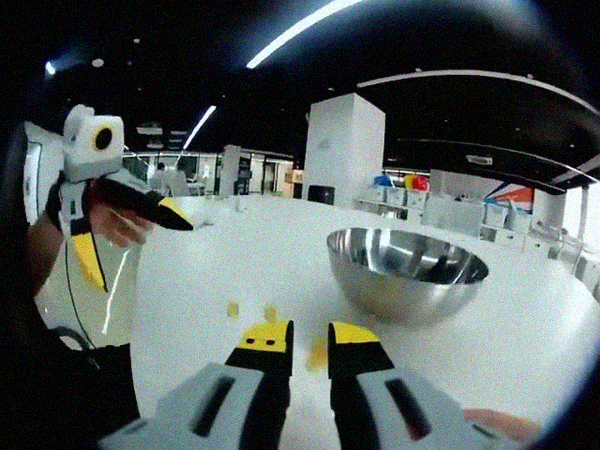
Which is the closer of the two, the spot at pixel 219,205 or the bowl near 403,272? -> bowl near 403,272
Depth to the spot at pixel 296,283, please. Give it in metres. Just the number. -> 0.297
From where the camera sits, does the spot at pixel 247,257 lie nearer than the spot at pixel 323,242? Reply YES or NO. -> YES
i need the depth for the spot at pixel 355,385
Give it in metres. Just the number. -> 0.050
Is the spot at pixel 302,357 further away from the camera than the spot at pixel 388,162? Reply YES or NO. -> NO
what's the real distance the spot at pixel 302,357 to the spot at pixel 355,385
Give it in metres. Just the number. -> 0.121
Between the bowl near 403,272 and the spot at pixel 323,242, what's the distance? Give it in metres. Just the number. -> 0.303
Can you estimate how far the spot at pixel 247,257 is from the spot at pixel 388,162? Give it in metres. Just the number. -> 6.958
